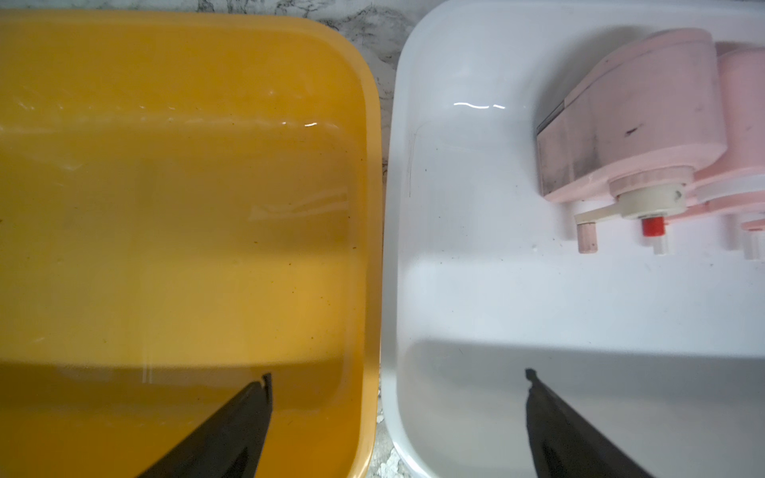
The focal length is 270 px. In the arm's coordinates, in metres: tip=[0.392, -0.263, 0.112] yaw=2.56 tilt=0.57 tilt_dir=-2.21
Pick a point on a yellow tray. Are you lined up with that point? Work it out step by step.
Yellow tray: at (185, 207)
Where the gripper would land: (388, 366)
Offset right in the picture: about -0.148 m
Offset up in the picture: about 0.086 m
Picture right, in the arm's axes = (cos(yaw), sin(yaw)) = (cos(2.56), sin(2.56)) = (-0.836, 0.549)
Picture up, in the arm's axes = (-sin(yaw), cos(yaw)) = (-0.549, -0.836)
Move = offset right * picture right + offset up * picture up = -0.148 * (-0.836, 0.549) + 0.086 * (-0.549, -0.836) = (0.077, -0.153) m
Goal = tip + move = (0.392, -0.263) + (0.077, -0.153) = (0.469, -0.416) m
Length of the move = sqrt(0.077^2 + (-0.153)^2) = 0.171 m
Lined up (within 0.02 m)? 0.171 >= 0.02, so no
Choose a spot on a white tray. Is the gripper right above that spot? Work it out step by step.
White tray: at (475, 290)
Where the gripper would land: (388, 366)
Offset right in the picture: about 0.065 m
Offset up in the picture: about 0.028 m
Picture right, in the arm's axes = (cos(yaw), sin(yaw)) = (cos(2.56), sin(2.56)) = (-0.836, 0.549)
Picture up, in the arm's axes = (-sin(yaw), cos(yaw)) = (-0.549, -0.836)
Move = offset right * picture right + offset up * picture up = 0.065 * (-0.836, 0.549) + 0.028 * (-0.549, -0.836) = (-0.070, 0.012) m
Goal = tip + move = (0.392, -0.263) + (-0.070, 0.012) = (0.322, -0.251) m
Length of the move = sqrt((-0.070)^2 + 0.012^2) = 0.071 m
Lined up (within 0.02 m)? 0.071 >= 0.02, so no
